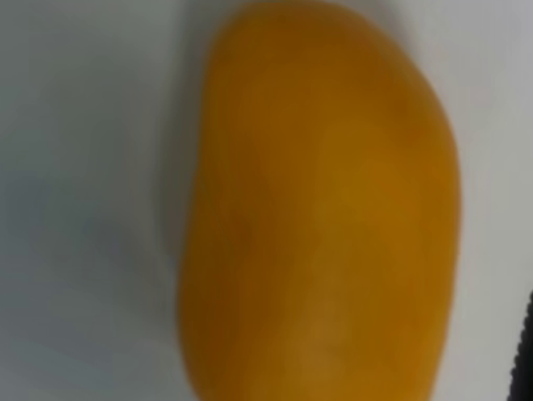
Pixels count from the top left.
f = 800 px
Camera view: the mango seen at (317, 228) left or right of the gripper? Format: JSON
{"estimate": "right"}
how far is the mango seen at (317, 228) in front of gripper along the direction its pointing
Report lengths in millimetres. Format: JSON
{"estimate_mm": 45}
